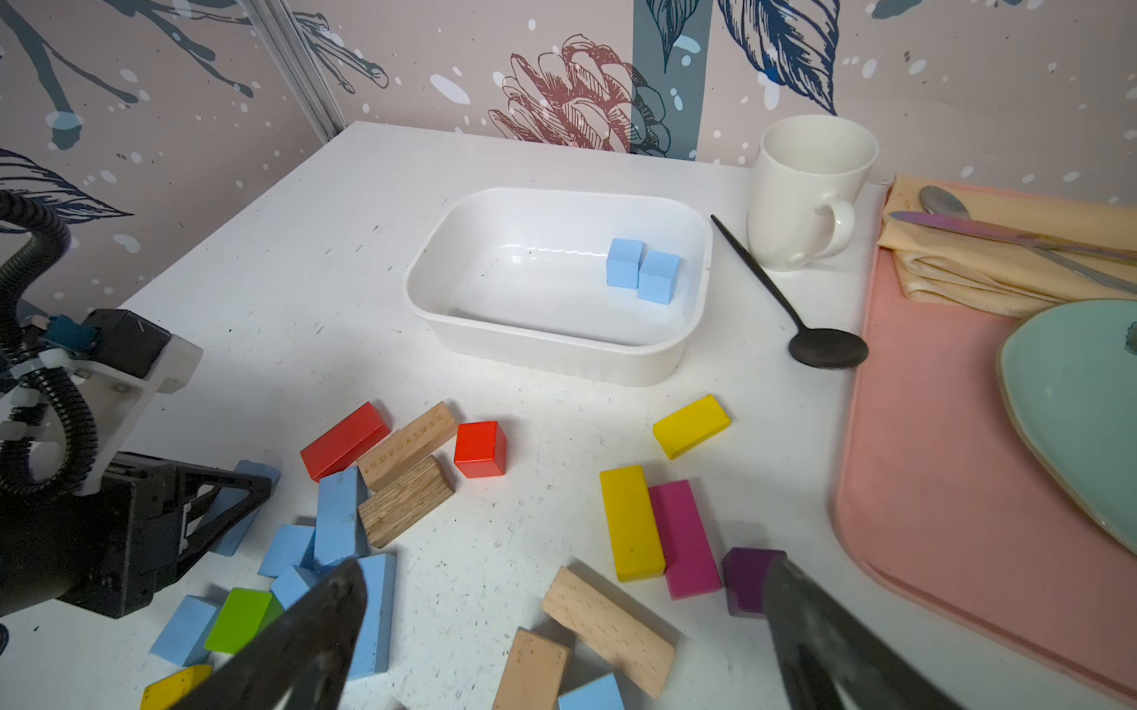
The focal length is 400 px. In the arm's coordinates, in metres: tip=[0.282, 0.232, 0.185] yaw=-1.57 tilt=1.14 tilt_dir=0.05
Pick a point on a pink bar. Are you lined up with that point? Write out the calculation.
Pink bar: at (693, 570)
Going straight down, the gripper lands at: (596, 642)
Offset right in the image ≈ 0.058 m
Offset up in the image ≈ 0.032 m
Image right, in the arm's axes = (cos(yaw), sin(yaw)) = (cos(-1.57), sin(-1.57)) = (0.001, -1.000)
Image up, in the arm's axes = (-sin(yaw), cos(yaw)) = (1.000, 0.001)
Move = offset right * image right + offset up * image up = 0.058 * (0.001, -1.000) + 0.032 * (1.000, 0.001) = (0.032, -0.058) m
New position = tip + move = (0.282, 0.232) + (0.032, -0.058) = (0.314, 0.174) m
Distance to move = sqrt(0.032^2 + (-0.058)^2) = 0.066 m
Lined up (within 0.02 m)? 0.066 >= 0.02, so no
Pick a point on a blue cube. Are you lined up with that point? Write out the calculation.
Blue cube: at (625, 252)
Going straight down, the gripper lands at: (596, 642)
Offset right in the image ≈ 0.040 m
Offset up in the image ≈ 0.274 m
Image right, in the arm's axes = (cos(yaw), sin(yaw)) = (cos(-1.57), sin(-1.57)) = (0.001, -1.000)
Image up, in the arm's axes = (-sin(yaw), cos(yaw)) = (1.000, 0.001)
Move = offset right * image right + offset up * image up = 0.040 * (0.001, -1.000) + 0.274 * (1.000, 0.001) = (0.274, -0.040) m
New position = tip + move = (0.282, 0.232) + (0.274, -0.040) = (0.556, 0.192) m
Distance to move = sqrt(0.274^2 + (-0.040)^2) = 0.277 m
Lined up (within 0.02 m)? 0.277 >= 0.02, so no
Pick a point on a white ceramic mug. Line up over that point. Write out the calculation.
White ceramic mug: at (819, 151)
Going straight down, the gripper lands at: (596, 642)
Offset right in the image ≈ 0.205 m
Offset up in the image ≈ 0.313 m
Image right, in the arm's axes = (cos(yaw), sin(yaw)) = (cos(-1.57), sin(-1.57)) = (0.001, -1.000)
Image up, in the arm's axes = (-sin(yaw), cos(yaw)) = (1.000, 0.001)
Move = offset right * image right + offset up * image up = 0.205 * (0.001, -1.000) + 0.313 * (1.000, 0.001) = (0.313, -0.205) m
New position = tip + move = (0.282, 0.232) + (0.313, -0.205) = (0.595, 0.027) m
Distance to move = sqrt(0.313^2 + (-0.205)^2) = 0.374 m
Already lined up (within 0.02 m)? 0.374 >= 0.02, so no
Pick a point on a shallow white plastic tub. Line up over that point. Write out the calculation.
Shallow white plastic tub: at (511, 294)
Going straight down, the gripper lands at: (596, 642)
Offset right in the image ≈ -0.073 m
Offset up in the image ≈ 0.268 m
Image right, in the arm's axes = (cos(yaw), sin(yaw)) = (cos(-1.57), sin(-1.57)) = (0.001, -1.000)
Image up, in the arm's axes = (-sin(yaw), cos(yaw)) = (1.000, 0.001)
Move = offset right * image right + offset up * image up = -0.073 * (0.001, -1.000) + 0.268 * (1.000, 0.001) = (0.268, 0.073) m
New position = tip + move = (0.282, 0.232) + (0.268, 0.073) = (0.550, 0.305) m
Distance to move = sqrt(0.268^2 + 0.073^2) = 0.278 m
Already lined up (within 0.02 m)? 0.278 >= 0.02, so no
